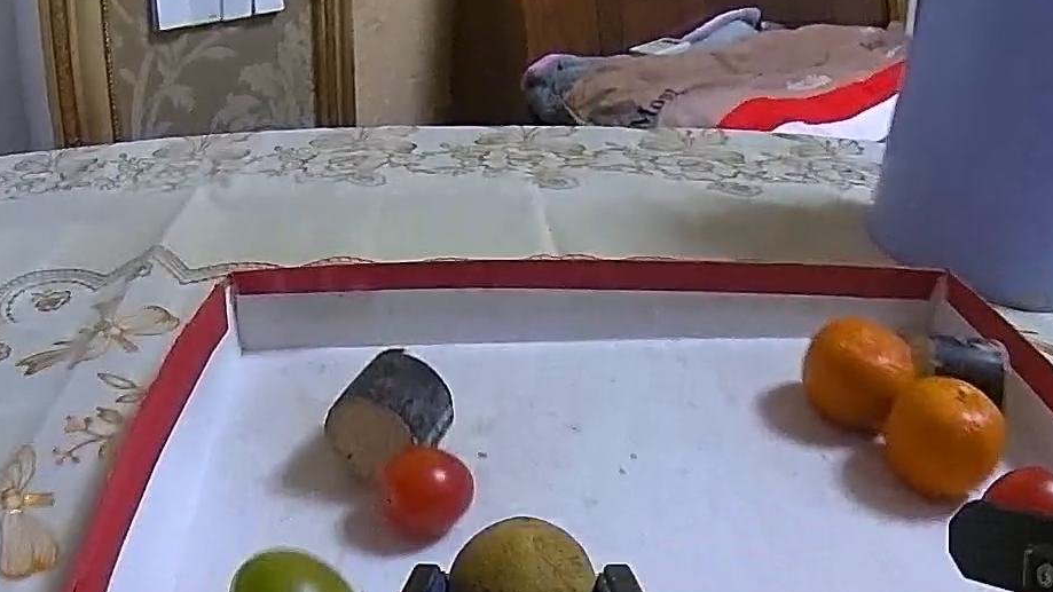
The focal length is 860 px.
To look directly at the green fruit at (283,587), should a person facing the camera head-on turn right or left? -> right
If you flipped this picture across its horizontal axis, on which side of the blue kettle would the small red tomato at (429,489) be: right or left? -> left
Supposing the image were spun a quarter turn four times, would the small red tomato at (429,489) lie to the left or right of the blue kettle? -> left
